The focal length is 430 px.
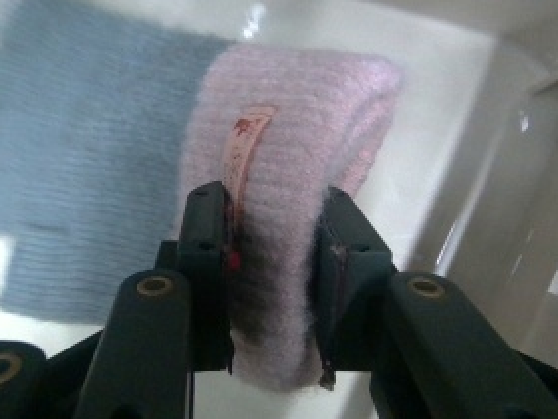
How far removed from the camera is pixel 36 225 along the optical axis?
0.527ft

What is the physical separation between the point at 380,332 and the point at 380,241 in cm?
1.6

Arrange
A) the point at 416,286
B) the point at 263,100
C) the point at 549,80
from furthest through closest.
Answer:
1. the point at 549,80
2. the point at 263,100
3. the point at 416,286

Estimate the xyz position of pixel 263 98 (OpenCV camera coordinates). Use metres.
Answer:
(-0.004, -0.029, 0.113)

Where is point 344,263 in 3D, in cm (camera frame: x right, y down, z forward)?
(1.1, 0.9, 7.7)

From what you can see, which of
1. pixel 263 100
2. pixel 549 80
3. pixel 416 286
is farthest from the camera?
pixel 549 80

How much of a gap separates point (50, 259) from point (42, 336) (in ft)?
0.109

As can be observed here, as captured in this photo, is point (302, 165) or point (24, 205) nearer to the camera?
point (302, 165)

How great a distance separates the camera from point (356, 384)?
151 mm

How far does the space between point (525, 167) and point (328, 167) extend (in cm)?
8.0

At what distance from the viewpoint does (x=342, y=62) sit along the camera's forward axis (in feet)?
0.358

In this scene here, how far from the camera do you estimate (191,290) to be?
0.250ft

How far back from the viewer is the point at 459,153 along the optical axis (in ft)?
0.484

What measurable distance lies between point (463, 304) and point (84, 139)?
0.140m

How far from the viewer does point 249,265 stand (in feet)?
0.317

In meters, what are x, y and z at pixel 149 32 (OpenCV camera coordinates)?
(-0.050, -0.068, 0.160)

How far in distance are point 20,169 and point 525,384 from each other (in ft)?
0.576

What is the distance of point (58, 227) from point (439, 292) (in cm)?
14.0

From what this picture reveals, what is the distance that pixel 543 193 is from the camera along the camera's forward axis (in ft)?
0.473

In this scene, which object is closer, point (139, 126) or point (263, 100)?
point (263, 100)

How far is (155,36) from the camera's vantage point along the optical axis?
159 mm

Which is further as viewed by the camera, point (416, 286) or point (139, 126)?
point (139, 126)

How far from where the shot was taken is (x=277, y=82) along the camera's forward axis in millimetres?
115
